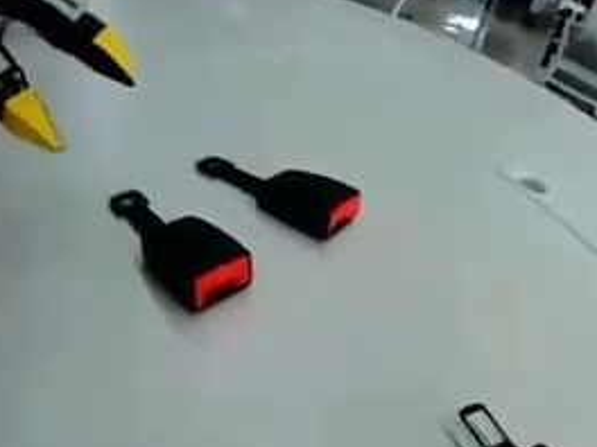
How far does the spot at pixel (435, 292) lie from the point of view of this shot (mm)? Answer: Roughly 348 millimetres
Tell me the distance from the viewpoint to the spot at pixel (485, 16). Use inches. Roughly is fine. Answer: Roughly 205 inches
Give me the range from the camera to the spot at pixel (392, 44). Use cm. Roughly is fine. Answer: Roughly 108 centimetres
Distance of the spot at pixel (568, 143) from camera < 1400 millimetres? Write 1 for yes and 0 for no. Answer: 1
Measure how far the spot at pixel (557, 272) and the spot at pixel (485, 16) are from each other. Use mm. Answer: Roughly 5832 millimetres
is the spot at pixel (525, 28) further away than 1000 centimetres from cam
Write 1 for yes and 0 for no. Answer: 0
